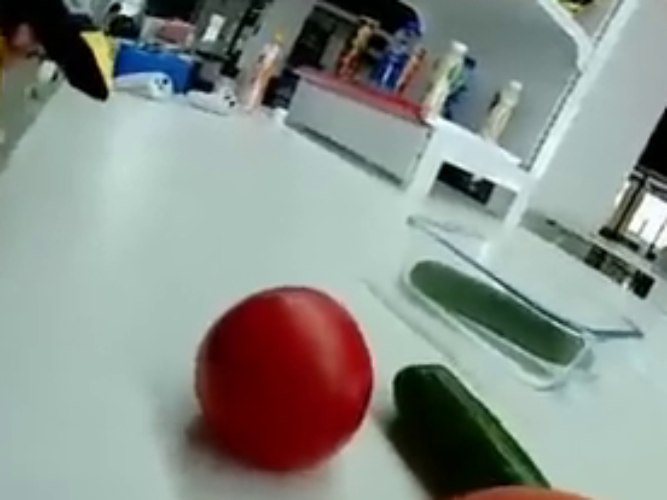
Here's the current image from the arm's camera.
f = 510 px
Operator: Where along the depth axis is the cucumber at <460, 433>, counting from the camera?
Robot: Looks like 0.199 m.
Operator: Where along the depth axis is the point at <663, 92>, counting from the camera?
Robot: Looks like 3.128 m.
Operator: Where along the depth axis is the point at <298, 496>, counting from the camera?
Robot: Looks like 0.175 m.
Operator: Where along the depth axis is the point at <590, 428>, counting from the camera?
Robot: Looks like 0.298 m.
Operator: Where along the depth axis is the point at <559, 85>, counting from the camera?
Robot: Looks like 1.197 m.
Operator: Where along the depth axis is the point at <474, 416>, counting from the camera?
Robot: Looks like 0.204 m.
